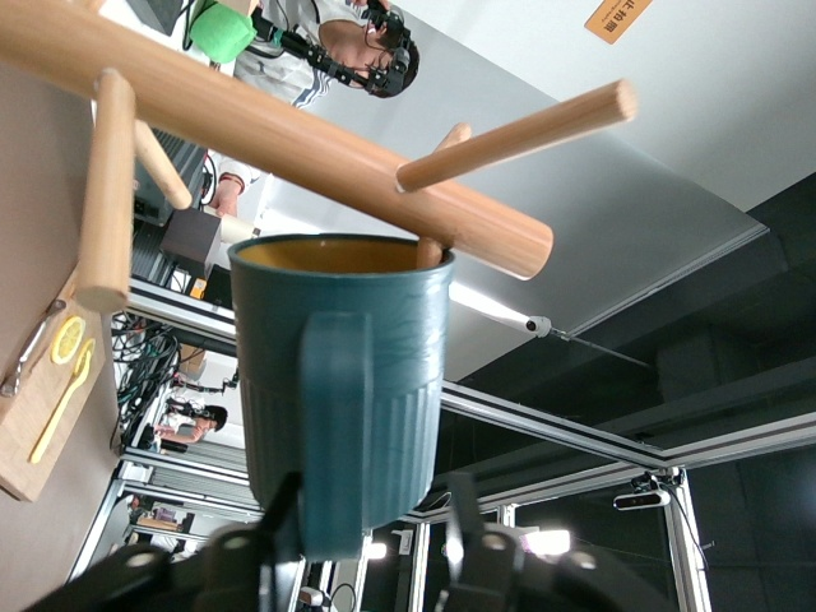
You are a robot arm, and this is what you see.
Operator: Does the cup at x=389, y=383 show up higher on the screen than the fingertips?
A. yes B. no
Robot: A
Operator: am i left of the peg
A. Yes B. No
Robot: A
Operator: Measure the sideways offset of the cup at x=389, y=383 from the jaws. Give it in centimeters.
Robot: right by 0.4cm
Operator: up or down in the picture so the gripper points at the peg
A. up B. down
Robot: A
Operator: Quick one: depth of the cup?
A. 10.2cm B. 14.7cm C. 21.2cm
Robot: B
